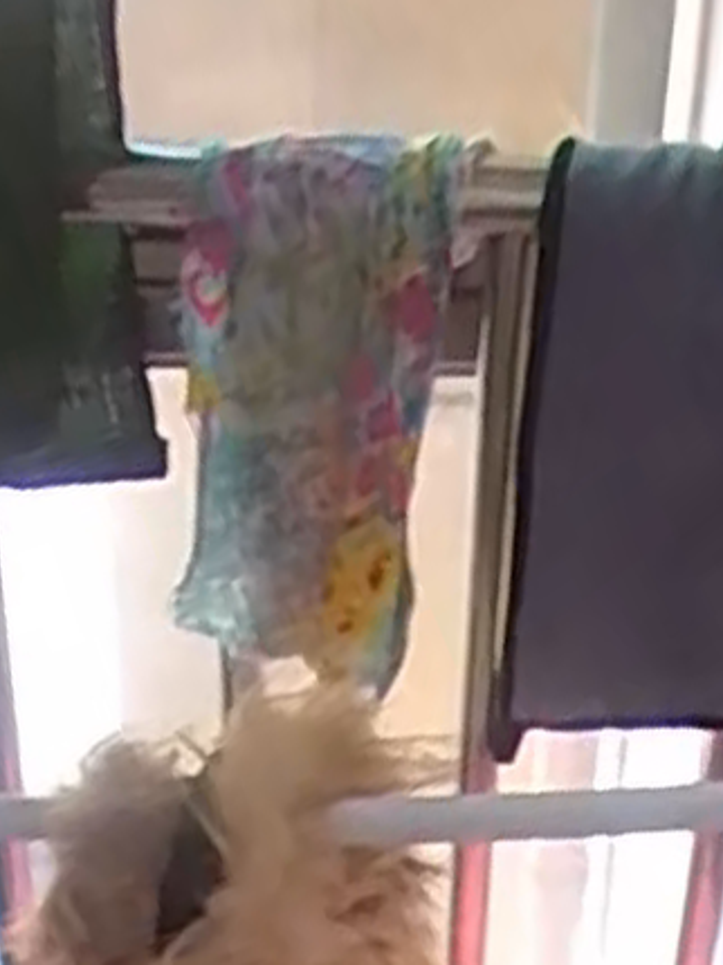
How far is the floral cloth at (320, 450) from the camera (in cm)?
66.3
